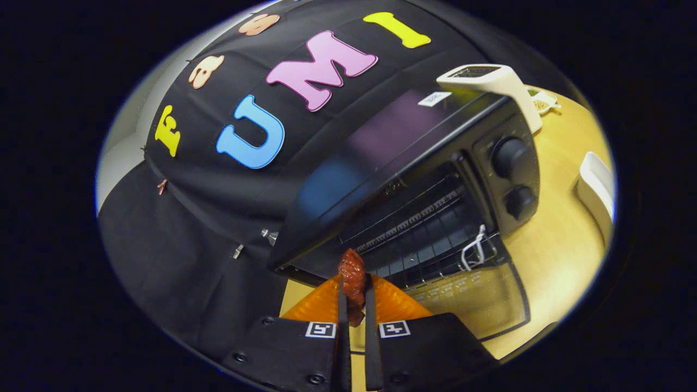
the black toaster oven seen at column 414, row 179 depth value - 124 mm
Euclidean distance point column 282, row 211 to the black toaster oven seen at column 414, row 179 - 797 mm
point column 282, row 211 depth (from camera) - 816 mm
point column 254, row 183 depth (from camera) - 728 mm
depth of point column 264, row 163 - 681 mm
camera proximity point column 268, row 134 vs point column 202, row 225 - point column 268, row 134
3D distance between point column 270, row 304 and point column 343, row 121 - 1186 mm
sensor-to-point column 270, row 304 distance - 842 mm
